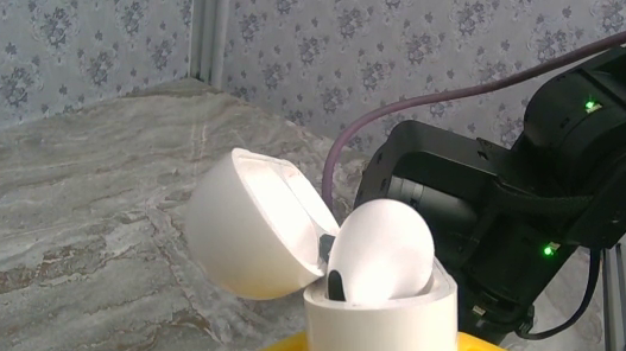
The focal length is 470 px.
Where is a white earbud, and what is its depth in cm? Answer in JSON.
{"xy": [384, 247], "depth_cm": 6.1}
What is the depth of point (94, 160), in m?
0.53
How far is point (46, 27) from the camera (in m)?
0.56
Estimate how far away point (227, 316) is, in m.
0.40
